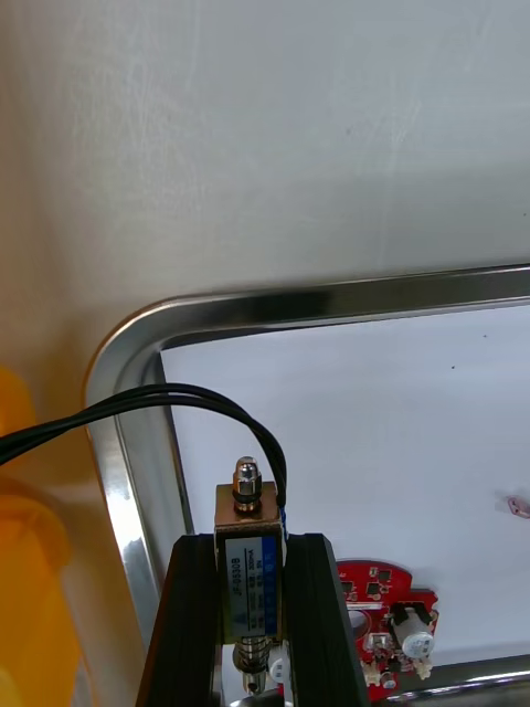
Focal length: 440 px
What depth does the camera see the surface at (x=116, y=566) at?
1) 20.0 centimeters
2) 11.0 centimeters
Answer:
1
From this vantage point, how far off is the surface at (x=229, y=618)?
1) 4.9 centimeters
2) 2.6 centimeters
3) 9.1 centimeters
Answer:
3
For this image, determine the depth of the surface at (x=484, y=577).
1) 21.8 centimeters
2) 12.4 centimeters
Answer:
1
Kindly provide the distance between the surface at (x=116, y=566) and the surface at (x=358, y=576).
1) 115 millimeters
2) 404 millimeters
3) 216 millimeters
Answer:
1
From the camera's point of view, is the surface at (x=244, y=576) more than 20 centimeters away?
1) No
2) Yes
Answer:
1
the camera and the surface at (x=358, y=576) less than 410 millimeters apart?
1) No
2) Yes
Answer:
2
